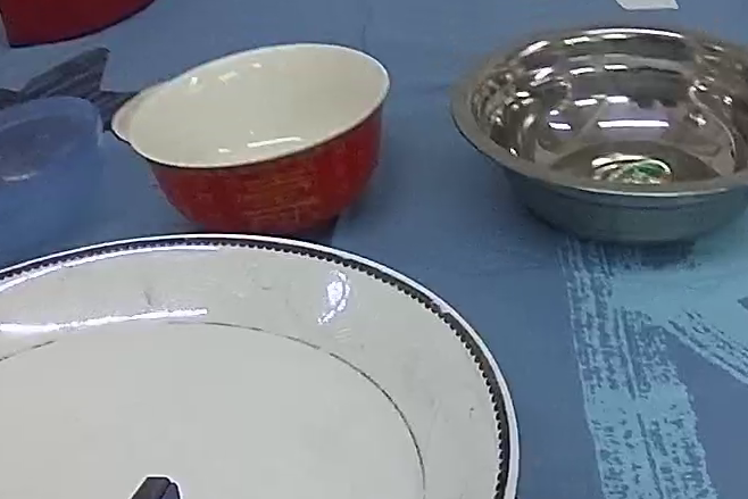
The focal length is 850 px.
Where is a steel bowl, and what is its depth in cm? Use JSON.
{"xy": [618, 132], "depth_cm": 35.0}
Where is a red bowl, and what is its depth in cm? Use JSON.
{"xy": [309, 101], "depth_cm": 38.3}
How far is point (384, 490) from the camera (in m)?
0.153
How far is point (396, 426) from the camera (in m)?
0.163
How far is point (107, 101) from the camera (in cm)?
52.1
